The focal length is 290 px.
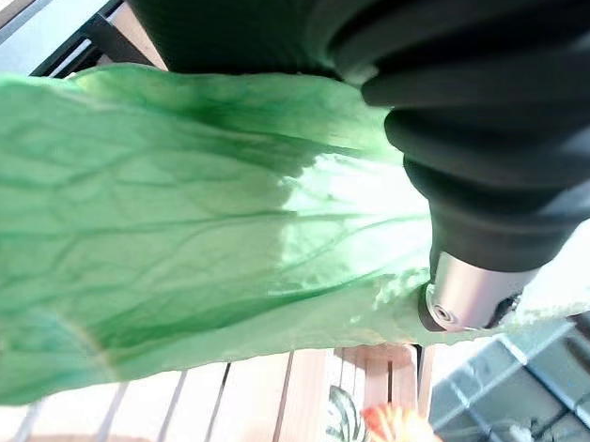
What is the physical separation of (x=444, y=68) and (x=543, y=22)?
13mm

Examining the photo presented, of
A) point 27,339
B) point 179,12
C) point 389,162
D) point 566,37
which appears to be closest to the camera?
point 566,37

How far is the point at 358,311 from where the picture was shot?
0.385 feet

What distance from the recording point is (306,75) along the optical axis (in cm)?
10.2

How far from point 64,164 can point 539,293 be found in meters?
0.222

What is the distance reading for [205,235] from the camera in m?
0.117

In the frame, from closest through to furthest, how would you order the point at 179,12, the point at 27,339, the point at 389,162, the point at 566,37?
the point at 566,37, the point at 179,12, the point at 27,339, the point at 389,162

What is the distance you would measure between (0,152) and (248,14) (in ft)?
0.343

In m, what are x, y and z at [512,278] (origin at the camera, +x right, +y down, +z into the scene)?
(0.062, 0.016, 0.081)

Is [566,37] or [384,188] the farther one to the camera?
[384,188]

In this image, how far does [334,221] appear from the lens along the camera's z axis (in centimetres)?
13.0

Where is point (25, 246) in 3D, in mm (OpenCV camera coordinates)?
(-97, 9, 109)

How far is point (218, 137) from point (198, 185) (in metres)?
0.022

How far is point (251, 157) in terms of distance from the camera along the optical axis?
0.128 metres

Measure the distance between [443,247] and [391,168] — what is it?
6.8 centimetres

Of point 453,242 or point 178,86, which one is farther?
point 178,86

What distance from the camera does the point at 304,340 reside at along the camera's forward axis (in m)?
0.121

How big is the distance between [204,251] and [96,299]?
0.044m

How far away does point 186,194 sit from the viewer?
12.0 centimetres

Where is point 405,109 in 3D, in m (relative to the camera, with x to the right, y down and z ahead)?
(0.024, -0.024, 0.066)

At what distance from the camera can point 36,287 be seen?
0.109 m

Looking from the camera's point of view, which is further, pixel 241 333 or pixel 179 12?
pixel 241 333

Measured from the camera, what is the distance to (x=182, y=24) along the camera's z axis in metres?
0.077
